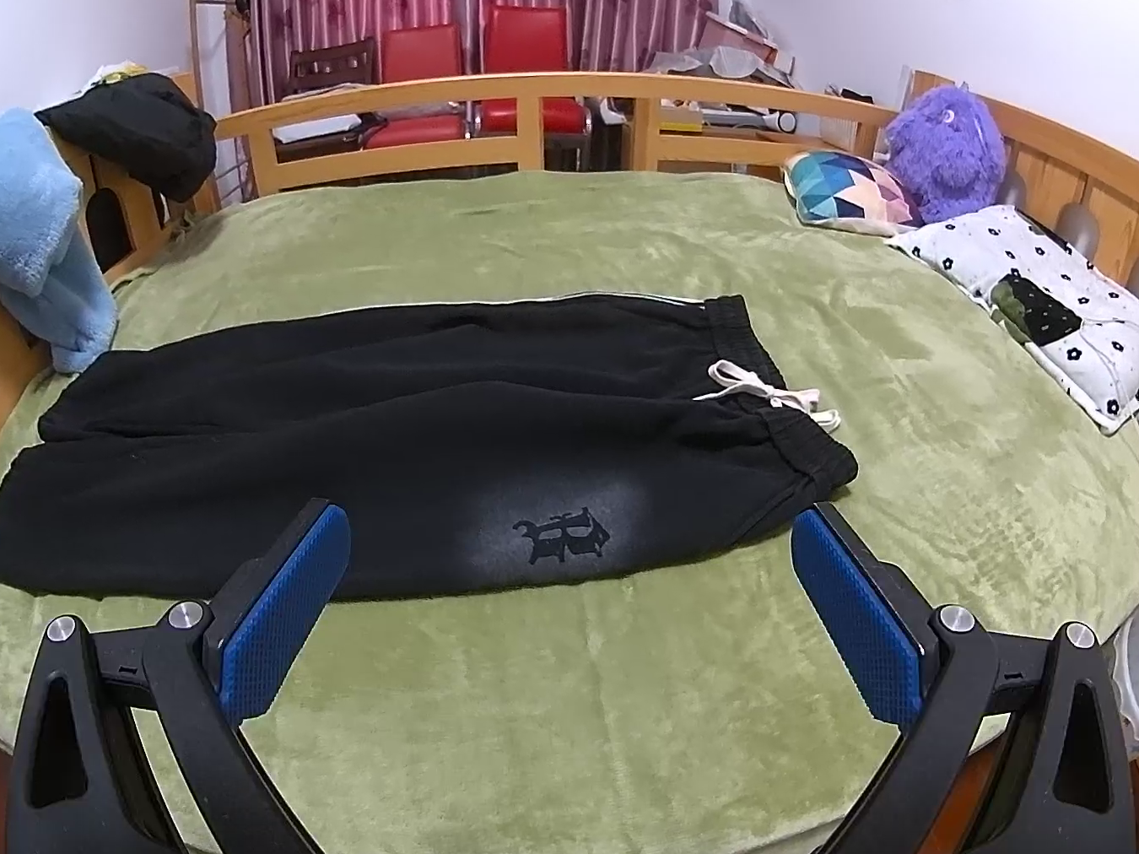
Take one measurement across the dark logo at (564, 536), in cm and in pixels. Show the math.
Real size ≈ 5.8 cm
Endpoints: (532, 544), (605, 528)
Apparent size = sqrt((605 - 532)^2 + (544 - 528)^2) = 75 px
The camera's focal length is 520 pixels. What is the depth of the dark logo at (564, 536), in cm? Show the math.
Distance from the camera = focal length * real size / apparent size = 520 * 5.8 / 75 = 40.2 cm
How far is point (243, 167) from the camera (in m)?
2.079
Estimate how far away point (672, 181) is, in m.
1.133
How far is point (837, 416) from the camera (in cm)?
50.5
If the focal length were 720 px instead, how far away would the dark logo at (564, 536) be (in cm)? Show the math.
Distance from the camera = focal length * real size / apparent size = 720 * 5.8 / 75 = 55.7 cm
